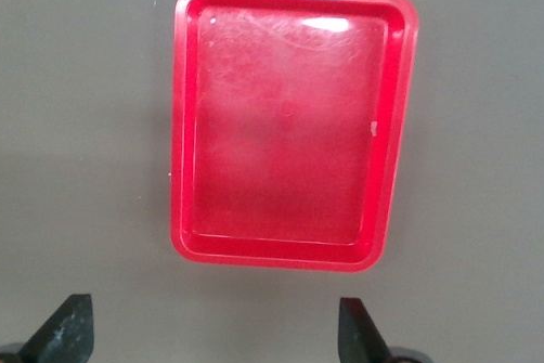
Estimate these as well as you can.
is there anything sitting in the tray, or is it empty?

the tray looks empty.

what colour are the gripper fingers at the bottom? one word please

black

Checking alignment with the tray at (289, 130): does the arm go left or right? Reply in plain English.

Right, as far as I can tell.

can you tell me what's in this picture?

a reddish-pink rectangular tray sits on a plain grey surface, with two dark gripper fingers poking in at the bottom.

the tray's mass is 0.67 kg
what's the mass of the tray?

0.67 kg

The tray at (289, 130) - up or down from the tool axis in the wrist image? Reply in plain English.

Up, in the camera frame.

